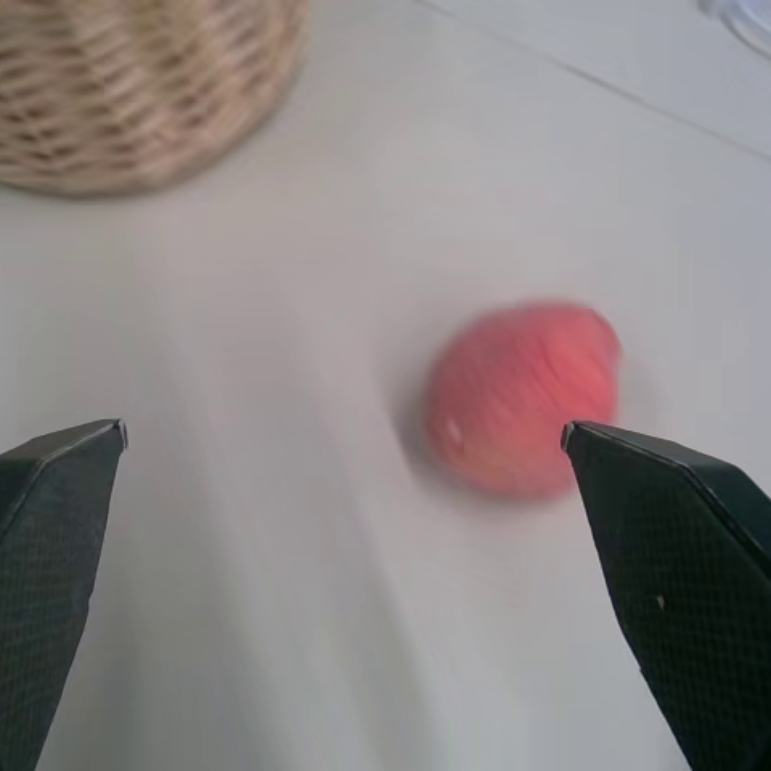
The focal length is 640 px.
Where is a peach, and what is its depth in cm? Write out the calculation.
Position in the image: (522, 397)
Edge pixels: (421, 401), (619, 401)
Size in the image = 619 - 421 = 198 px
Physical size ≈ 5.6 cm
Distance from the camera = focal length × physical size / size in the image = 640 × 5.6 / 198 = 18.1 cm
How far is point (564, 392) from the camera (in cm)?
17.3
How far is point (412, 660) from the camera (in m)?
0.18
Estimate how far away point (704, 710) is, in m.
0.07
